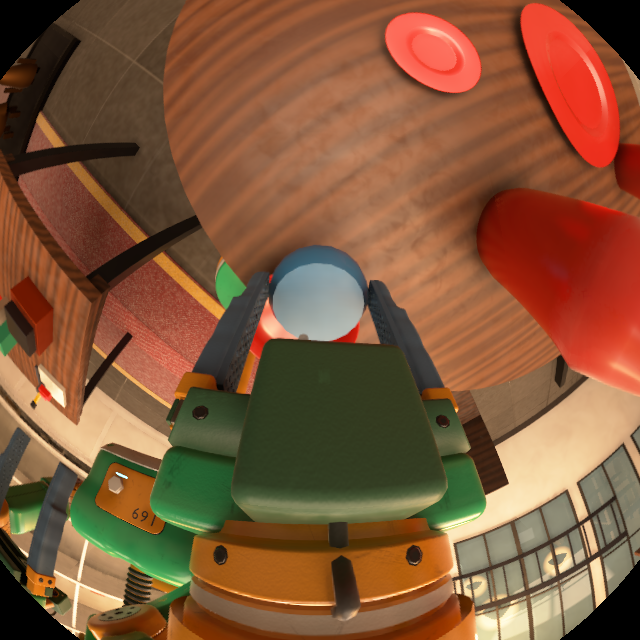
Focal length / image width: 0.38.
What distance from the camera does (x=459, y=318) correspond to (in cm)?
38.6

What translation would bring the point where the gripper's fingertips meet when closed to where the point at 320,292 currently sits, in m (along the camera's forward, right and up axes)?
(-0.017, 0.001, -0.006)

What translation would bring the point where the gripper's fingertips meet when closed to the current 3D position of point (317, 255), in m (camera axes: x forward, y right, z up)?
(-0.024, -0.001, 0.015)

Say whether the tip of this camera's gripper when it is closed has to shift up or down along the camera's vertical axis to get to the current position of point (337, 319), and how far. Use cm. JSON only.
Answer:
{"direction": "down", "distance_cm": 2.3}

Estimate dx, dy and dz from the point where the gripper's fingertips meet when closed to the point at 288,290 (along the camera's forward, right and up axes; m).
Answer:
(-0.018, -0.019, -0.005)

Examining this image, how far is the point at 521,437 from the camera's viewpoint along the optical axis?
224.2 cm

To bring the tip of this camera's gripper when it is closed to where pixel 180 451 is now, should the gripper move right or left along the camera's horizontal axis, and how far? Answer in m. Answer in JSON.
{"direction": "left", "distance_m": 0.032}

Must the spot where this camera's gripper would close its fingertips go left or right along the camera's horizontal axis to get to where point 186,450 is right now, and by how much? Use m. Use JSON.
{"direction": "left", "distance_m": 0.031}

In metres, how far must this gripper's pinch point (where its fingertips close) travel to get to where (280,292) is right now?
0.030

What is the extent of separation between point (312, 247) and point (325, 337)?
63mm

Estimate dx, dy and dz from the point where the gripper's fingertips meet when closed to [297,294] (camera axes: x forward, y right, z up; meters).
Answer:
(-0.016, -0.014, -0.008)

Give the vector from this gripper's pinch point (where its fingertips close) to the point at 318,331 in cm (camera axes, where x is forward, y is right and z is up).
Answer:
(0.1, 0.0, -3.2)

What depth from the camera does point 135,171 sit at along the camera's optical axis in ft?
2.662

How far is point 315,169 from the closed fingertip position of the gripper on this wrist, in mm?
187

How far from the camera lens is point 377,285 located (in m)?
0.156

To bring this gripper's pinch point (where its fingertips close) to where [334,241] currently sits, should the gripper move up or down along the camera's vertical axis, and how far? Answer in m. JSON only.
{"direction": "up", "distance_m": 0.082}

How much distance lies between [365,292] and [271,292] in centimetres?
6.2

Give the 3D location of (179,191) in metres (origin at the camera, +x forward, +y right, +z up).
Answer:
(0.910, -0.678, 0.620)

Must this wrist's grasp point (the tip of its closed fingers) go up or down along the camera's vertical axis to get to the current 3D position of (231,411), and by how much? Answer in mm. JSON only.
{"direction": "down", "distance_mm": 48}

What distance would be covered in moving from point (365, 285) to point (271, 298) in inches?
2.45
